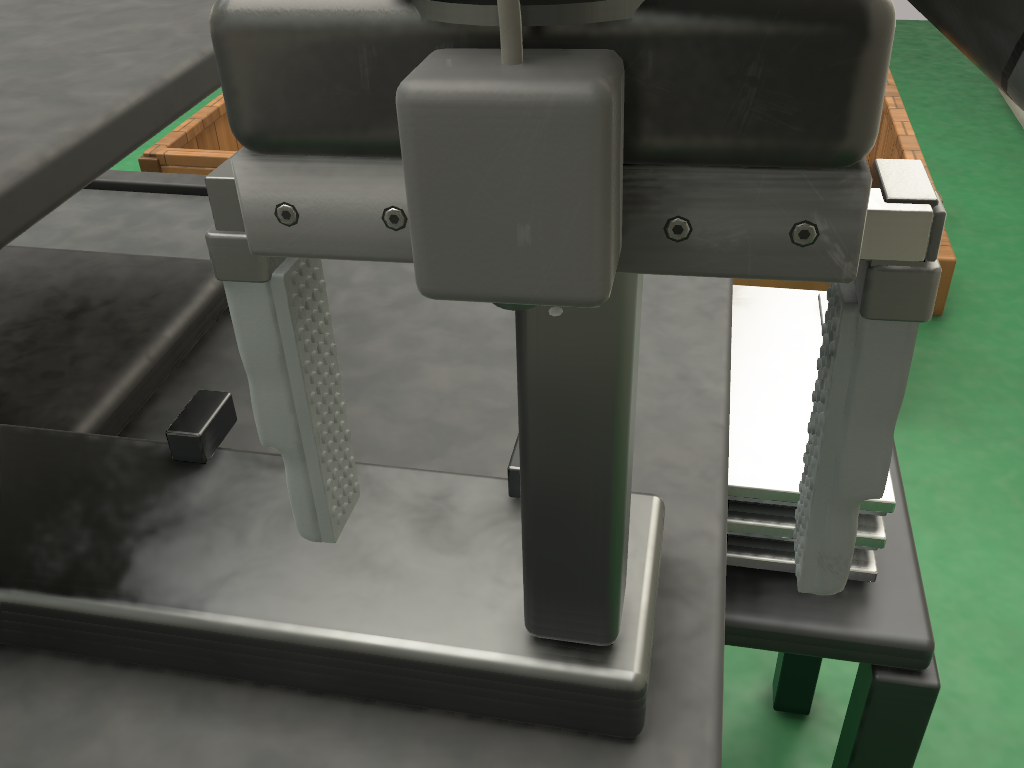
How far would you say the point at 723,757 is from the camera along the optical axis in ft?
5.16

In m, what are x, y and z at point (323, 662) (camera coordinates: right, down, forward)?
(-0.122, 0.180, 0.628)

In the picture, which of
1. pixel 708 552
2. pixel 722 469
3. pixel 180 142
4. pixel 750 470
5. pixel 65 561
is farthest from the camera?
pixel 180 142

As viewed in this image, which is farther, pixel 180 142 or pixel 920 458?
pixel 180 142

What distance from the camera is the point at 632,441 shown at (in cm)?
54.7

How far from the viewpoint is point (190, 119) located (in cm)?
242.3

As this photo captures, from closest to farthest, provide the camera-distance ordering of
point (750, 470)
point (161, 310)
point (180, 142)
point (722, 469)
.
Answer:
point (722, 469)
point (750, 470)
point (161, 310)
point (180, 142)

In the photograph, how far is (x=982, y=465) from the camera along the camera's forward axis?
214.6cm

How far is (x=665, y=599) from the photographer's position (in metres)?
0.71

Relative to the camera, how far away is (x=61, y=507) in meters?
0.73

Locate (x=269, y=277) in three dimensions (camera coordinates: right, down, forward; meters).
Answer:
(-0.050, -0.022, 0.203)

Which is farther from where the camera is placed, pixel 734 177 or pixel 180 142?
pixel 180 142

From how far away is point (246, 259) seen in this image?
200mm

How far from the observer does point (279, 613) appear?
63.5 cm

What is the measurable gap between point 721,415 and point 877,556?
23.1cm

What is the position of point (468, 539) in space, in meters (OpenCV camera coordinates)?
(-0.031, 0.110, 0.687)

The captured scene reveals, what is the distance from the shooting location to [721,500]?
0.80m

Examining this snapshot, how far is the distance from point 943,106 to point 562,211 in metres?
4.40

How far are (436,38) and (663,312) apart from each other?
0.91 m

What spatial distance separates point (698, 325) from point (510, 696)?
0.53 m

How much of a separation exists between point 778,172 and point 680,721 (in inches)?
21.23

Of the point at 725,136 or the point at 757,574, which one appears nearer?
the point at 725,136

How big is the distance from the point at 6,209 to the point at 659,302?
0.67 meters
